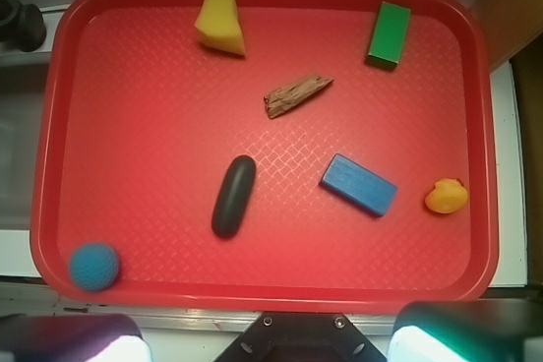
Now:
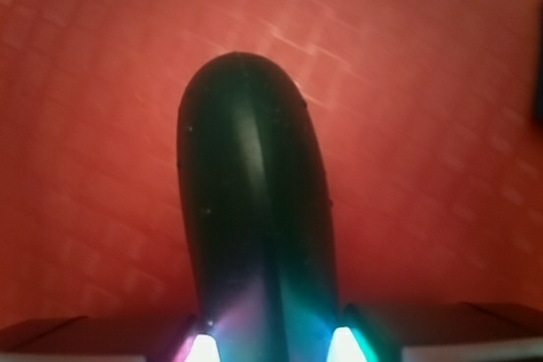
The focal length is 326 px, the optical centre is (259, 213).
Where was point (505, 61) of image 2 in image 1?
[314, 165]
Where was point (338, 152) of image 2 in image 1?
[265, 172]
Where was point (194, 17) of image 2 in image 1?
[244, 129]
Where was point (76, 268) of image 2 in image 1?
[189, 176]
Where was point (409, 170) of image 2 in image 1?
[281, 183]
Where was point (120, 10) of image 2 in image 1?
[227, 121]
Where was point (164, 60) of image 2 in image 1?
[233, 136]
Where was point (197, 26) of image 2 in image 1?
[243, 132]
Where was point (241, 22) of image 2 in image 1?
[254, 135]
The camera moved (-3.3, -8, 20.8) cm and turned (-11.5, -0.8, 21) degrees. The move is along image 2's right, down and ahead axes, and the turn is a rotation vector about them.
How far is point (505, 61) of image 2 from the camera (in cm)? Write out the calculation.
In image 1: (314, 165)
Lens distortion: too large to triangulate
Estimated depth ≈ 7.1 cm
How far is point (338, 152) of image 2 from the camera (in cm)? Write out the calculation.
In image 1: (265, 172)
Lens distortion: small
With the camera's turn undone = (265, 172) rotated by (11.5, 0.8, -21) degrees = (242, 104)
Disparity in x = 242 - 338 = -96 px
Pixels from centre = 242 - 259 = -17 px
Depth = (focal length × move right - pixels from centre × move ahead) / disparity = (326 × (-3.3) - (-17) × 20.8) / (-96) = (-1075.8 - (-353.6)) / (-96) = -722.2 / (-96) = 7.5 cm
